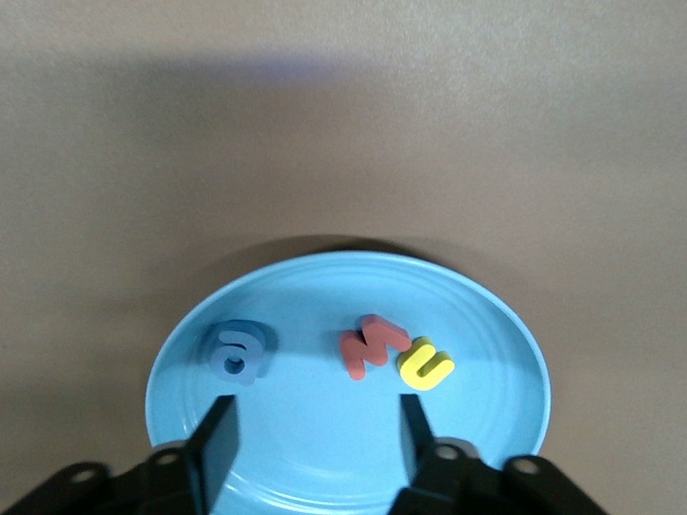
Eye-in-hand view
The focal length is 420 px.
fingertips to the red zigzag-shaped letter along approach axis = 3.6 cm.
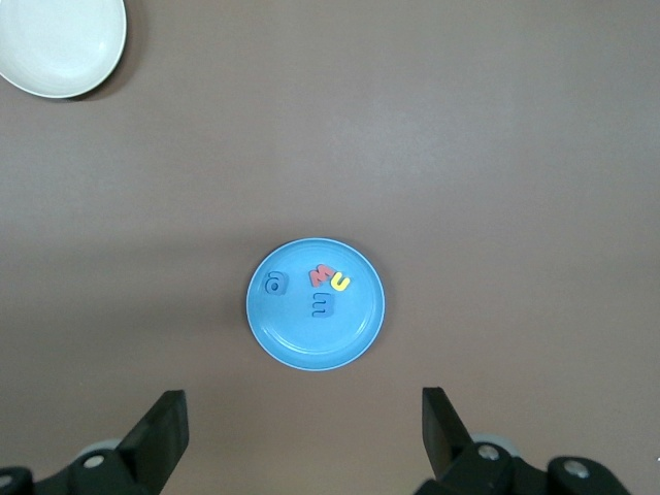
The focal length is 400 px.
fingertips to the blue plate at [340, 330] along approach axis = 42.0 cm.
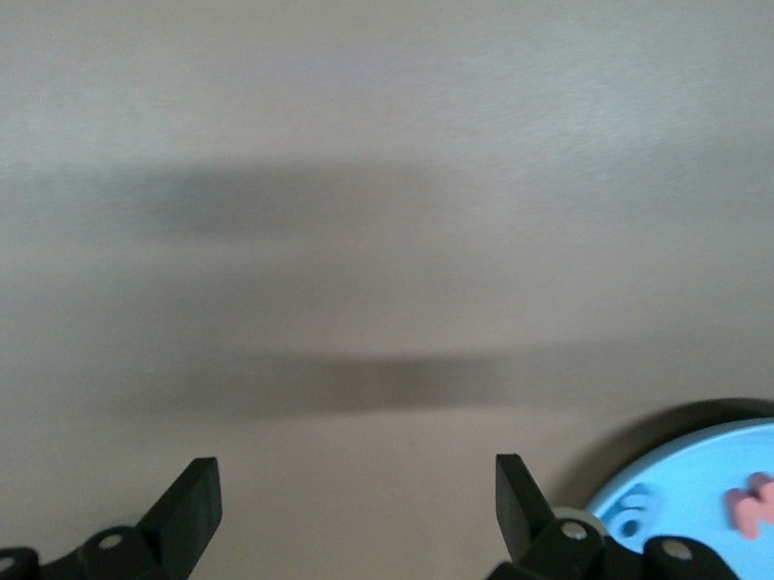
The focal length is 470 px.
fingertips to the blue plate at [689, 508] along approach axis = 6.5 cm.
